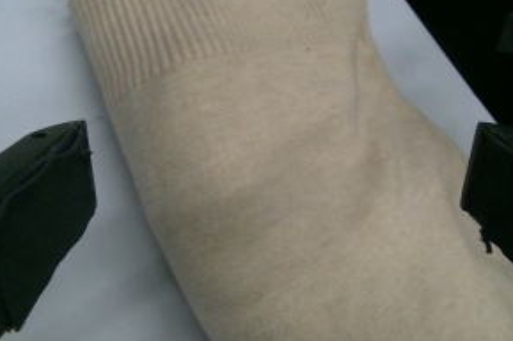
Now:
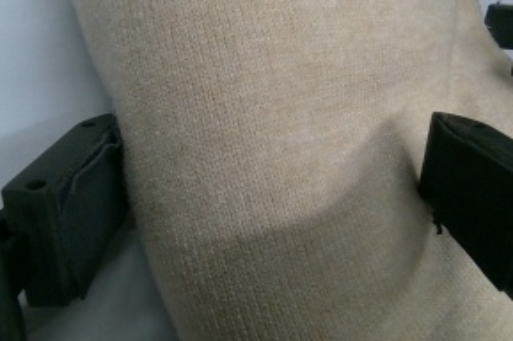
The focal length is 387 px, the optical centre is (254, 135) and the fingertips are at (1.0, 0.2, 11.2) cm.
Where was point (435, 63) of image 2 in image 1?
[337, 126]
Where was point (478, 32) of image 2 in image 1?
[390, 92]
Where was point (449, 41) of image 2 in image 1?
[351, 109]
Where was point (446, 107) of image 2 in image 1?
[355, 151]
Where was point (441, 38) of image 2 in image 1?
[339, 110]
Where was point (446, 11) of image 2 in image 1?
[345, 90]
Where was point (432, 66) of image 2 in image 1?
[334, 129]
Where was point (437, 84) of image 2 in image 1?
[342, 138]
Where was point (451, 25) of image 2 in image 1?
[351, 98]
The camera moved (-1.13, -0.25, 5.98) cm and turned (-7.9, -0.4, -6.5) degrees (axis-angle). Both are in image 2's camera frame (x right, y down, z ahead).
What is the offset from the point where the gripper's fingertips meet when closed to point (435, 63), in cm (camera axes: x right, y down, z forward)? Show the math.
Same point in image 1: (337, 126)
Lens distortion: small
With the camera's turn undone = (337, 126) rotated by (7.9, 0.4, 6.5) degrees = (344, 82)
Parallax in x = 344 - 435 = -91 px
Pixels from centre = 344 - 254 = 90 px
Depth = (focal length × move right - pixels from centre × move ahead) / parallax = (387 × (-1.13) - 90 × 5.98) / (-91) = (-437.31 - 538.2) / (-91) = -975.51 / (-91) = 10.7 cm
Right of the camera = (x - centre x) × depth / focal length = (435 - 254) × 10.7 / 387 = 5.0 cm
Down from the camera = (y - centre y) × depth / focal length = (63 - 135) × 10.7 / 387 = -2.0 cm
From the fingertips = (right, down, depth) - fingertips = (5.0, -2.0, 10.7) - (1.0, 0.2, 11.2) = (4.0, -2.2, -0.5) cm
Would closing now pinch that exact spot? no
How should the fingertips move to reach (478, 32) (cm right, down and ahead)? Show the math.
Same point in image 1: (390, 92)
Lens distortion: small
With the camera's turn undone = (390, 92) rotated by (7.9, 0.4, 6.5) degrees = (403, 53)
Parallax in x = 403 - 478 = -75 px
Pixels from centre = 403 - 254 = 149 px
Depth = (focal length × move right - pixels from centre × move ahead) / parallax = (387 × (-1.13) - 149 × 5.98) / (-75) = (-437.31 - 891.02) / (-75) = -1328.33 / (-75) = 17.7 cm
Right of the camera ≈ 10.4 cm
Down from the camera ≈ -4.7 cm
From the fingertips = (right, down, depth) - fingertips = (10.4, -4.7, 17.7) - (1.0, 0.2, 11.2) = (9.4, -4.9, 6.5) cm
Would closing now pinch that exact spot? no
